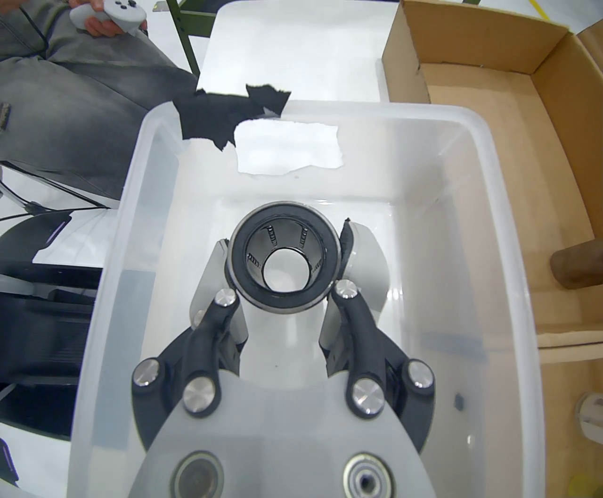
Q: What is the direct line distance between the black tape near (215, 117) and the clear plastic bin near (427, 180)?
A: 15.3 cm
